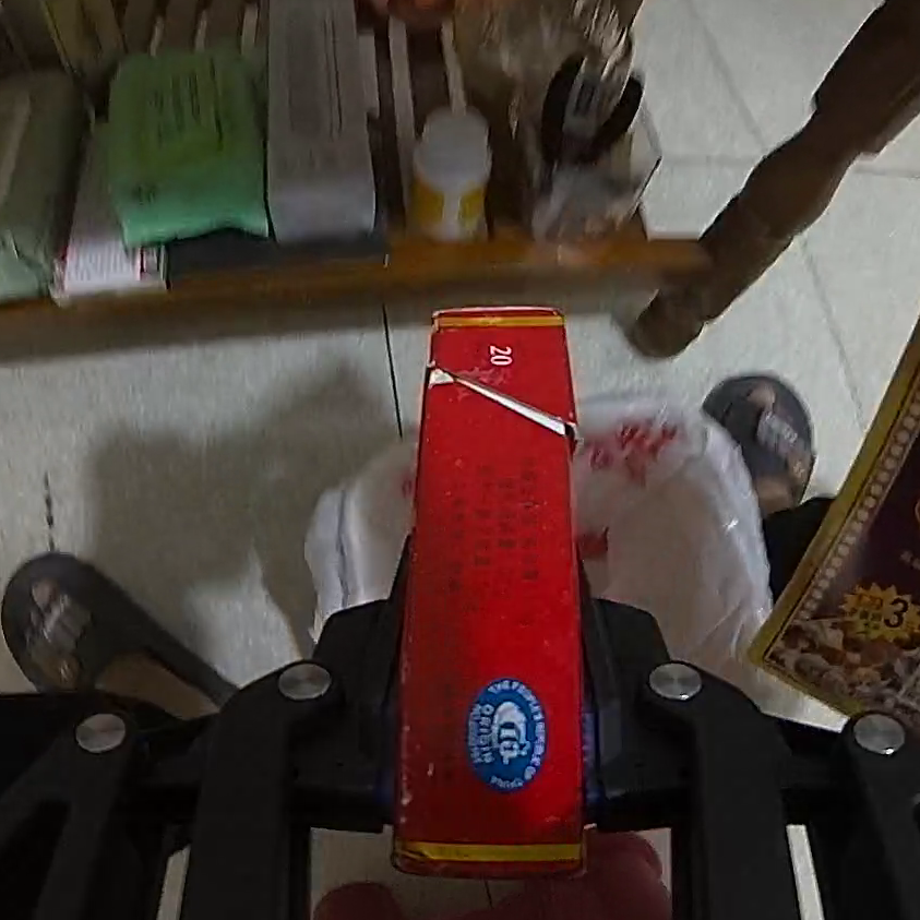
Please tell me the depth of the long red carton located at (x=491, y=581) as seen from the camera. Don't use digits. nine centimetres
What depth does the camera see the table located at (x=235, y=296) at? Don't use digits. forty-two centimetres
Ignore everything else; how wide is the long red carton located at (x=491, y=581)? Don't use digits. two centimetres
